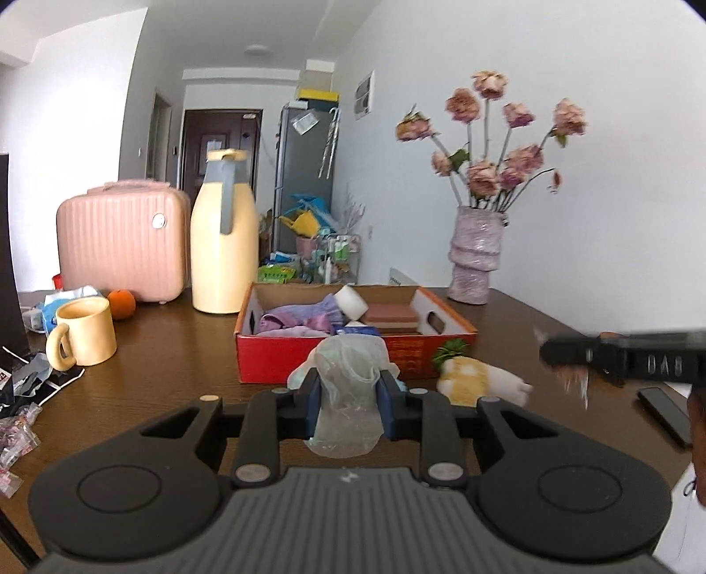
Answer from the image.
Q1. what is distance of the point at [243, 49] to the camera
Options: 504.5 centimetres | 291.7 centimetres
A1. 291.7 centimetres

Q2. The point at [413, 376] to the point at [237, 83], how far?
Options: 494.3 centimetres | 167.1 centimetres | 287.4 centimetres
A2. 494.3 centimetres

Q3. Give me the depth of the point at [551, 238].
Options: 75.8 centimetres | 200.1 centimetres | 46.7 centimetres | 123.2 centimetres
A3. 75.8 centimetres

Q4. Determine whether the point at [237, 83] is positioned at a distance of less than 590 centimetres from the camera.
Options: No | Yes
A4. Yes

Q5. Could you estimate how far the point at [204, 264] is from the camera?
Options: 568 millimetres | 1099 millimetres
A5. 568 millimetres

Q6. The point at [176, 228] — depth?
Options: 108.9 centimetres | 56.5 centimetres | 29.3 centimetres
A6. 56.5 centimetres

